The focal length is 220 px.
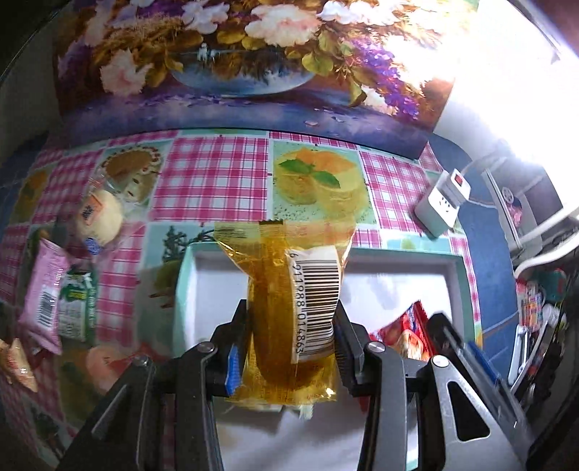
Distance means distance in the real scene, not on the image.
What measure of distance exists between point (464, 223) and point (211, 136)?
1.286ft

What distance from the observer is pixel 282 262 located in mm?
94

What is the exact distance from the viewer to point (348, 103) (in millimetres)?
231

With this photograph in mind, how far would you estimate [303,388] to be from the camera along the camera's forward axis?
90 mm

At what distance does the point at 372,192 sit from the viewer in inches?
9.86

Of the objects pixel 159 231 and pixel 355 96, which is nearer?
pixel 159 231

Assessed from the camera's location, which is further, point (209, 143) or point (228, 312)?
point (209, 143)

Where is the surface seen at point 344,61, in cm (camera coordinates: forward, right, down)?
(18.3, 6.5, -21.8)

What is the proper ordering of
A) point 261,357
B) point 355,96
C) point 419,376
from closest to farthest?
point 419,376, point 261,357, point 355,96

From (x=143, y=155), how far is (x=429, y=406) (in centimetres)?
33.3

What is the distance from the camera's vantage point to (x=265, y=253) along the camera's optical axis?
0.100 meters

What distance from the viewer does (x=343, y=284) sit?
20.0 centimetres

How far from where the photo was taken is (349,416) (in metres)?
0.154

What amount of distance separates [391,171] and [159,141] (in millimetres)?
319

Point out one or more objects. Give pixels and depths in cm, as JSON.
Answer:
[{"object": "white tray", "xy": [454, 269], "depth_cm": 21.6}, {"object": "yellow snack pack", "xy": [286, 319], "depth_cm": 8.8}]

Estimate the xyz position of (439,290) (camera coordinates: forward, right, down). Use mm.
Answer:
(216, 178, 49)

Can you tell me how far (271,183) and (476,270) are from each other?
12.38 inches

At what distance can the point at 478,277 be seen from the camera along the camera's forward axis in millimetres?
239
